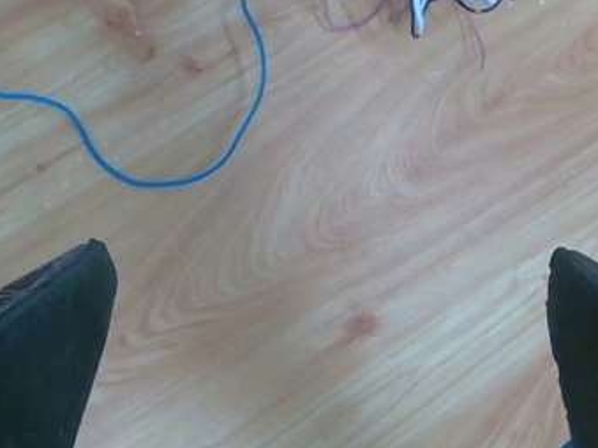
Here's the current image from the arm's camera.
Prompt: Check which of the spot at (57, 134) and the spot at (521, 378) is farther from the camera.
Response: the spot at (521, 378)

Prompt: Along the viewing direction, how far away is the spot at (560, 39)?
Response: 37.8 centimetres

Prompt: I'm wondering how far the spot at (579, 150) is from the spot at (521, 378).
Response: 12.0 centimetres

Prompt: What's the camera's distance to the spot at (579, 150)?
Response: 38.5 centimetres

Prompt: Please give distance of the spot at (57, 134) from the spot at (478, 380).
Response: 23.0 centimetres

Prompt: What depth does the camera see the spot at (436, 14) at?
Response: 36.1 centimetres

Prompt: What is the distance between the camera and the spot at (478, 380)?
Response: 38.0 centimetres

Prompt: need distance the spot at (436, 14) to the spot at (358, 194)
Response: 9.5 centimetres

